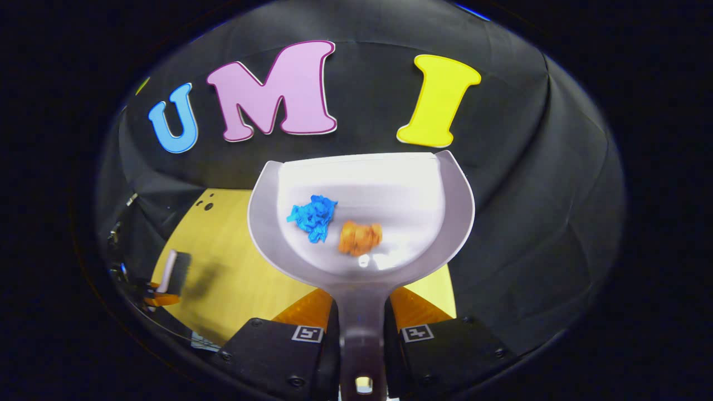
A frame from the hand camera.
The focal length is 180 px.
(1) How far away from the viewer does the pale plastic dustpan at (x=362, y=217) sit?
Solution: Roughly 169 mm.
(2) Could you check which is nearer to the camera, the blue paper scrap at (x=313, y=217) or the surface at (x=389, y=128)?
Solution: The blue paper scrap at (x=313, y=217).
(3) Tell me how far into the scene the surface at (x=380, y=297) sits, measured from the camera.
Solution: Roughly 112 mm.
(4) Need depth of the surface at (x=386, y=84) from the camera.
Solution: Roughly 318 mm.
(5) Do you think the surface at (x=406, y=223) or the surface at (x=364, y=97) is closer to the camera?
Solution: The surface at (x=406, y=223).
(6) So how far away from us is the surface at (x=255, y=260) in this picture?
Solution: Roughly 467 mm.
